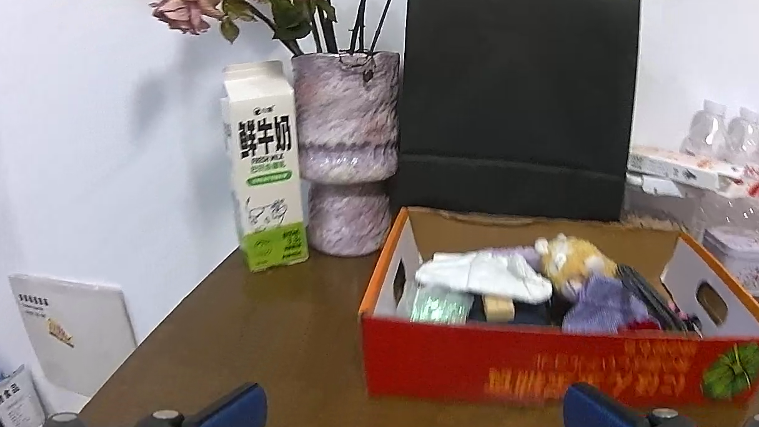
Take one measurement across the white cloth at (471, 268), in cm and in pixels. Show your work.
Actual span ≈ 11.0 cm
Opposite edges: (425, 261), (550, 282)
Apparent span = sqrt((550 - 425)^2 + (282 - 261)^2) = 127 px
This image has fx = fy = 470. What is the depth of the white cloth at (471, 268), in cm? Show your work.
Distance from the camera = focal length * actual span / apparent span = 470 * 11.0 / 127 = 40.7 cm
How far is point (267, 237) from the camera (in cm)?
50.8
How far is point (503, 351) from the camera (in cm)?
30.1
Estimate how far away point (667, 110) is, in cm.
53.8
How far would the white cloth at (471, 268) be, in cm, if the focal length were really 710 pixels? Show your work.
Distance from the camera = focal length * actual span / apparent span = 710 * 11.0 / 127 = 61.5 cm
